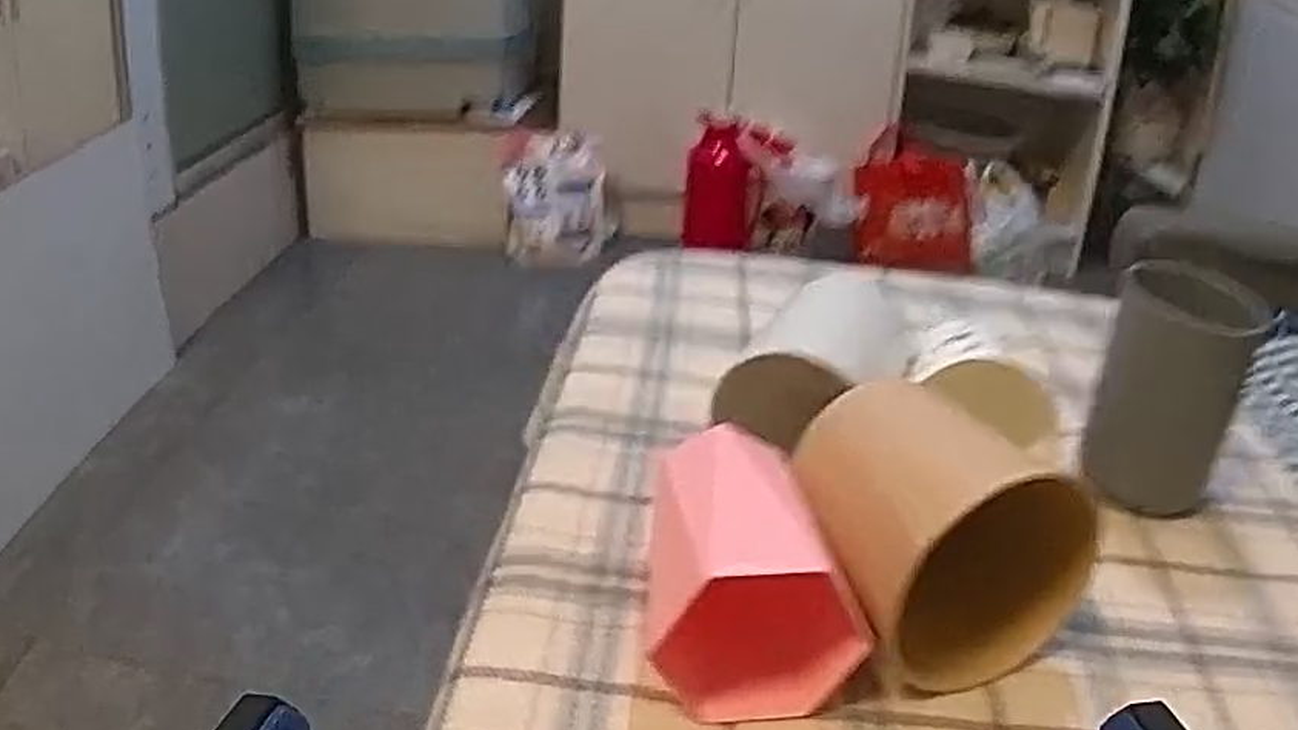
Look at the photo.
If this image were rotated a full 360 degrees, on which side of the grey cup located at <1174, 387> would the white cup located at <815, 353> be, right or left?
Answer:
Left
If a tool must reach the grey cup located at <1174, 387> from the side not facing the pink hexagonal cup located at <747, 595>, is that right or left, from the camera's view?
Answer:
Right
